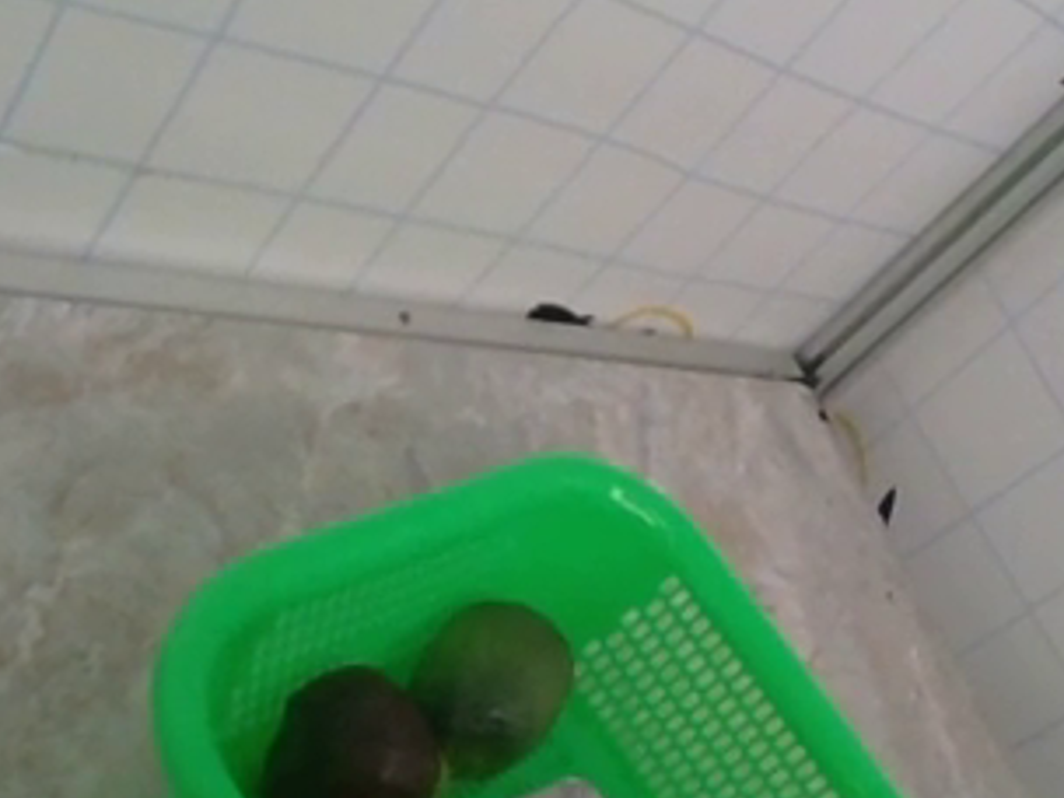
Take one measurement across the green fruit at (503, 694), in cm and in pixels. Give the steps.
True size ~ 5.8 cm
Endpoints: (462, 615), (532, 748)
Size in the image = sqrt((532 - 462)**2 + (748 - 615)**2) = 150 px
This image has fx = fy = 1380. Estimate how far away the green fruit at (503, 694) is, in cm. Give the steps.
Distance = focal length * true size / size in the image = 1380 * 5.8 / 150 = 53.4 cm
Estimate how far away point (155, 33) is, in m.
0.535
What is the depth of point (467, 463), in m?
0.669
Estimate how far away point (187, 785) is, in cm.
37.2
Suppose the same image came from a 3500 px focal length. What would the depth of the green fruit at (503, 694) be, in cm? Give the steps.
Distance = focal length * true size / size in the image = 3500 * 5.8 / 150 = 135.3 cm
